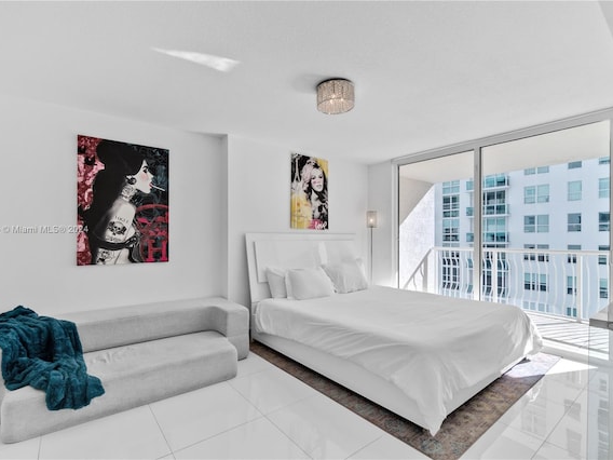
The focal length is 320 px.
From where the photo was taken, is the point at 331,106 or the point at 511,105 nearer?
the point at 331,106

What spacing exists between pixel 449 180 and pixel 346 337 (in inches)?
138

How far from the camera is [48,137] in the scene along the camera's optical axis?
2.91m

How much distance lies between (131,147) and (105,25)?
173 centimetres

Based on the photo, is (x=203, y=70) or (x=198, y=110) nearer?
(x=203, y=70)

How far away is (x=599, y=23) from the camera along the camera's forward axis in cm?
189

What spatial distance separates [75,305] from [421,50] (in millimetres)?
3720

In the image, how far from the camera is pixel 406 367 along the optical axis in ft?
7.27

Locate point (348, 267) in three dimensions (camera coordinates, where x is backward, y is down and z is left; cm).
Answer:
(-446, 52, -57)

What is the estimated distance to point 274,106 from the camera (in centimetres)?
304

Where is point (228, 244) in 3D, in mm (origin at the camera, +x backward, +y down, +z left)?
(-3907, 180, 978)

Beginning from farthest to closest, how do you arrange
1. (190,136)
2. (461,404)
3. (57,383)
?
(190,136) → (461,404) → (57,383)

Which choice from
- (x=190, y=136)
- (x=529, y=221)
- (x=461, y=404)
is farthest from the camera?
(x=529, y=221)

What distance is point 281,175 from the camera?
4458mm

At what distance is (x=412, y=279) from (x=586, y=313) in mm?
2358

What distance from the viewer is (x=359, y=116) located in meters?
3.34

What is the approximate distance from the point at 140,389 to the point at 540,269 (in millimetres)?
5571

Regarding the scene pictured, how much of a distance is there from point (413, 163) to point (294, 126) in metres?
2.40

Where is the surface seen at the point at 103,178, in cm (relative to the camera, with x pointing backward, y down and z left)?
(-319, -53, 210)

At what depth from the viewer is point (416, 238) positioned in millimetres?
5587

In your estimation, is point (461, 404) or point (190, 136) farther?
point (190, 136)

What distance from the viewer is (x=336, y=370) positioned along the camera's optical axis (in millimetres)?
2828

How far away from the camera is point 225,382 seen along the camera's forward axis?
2847mm
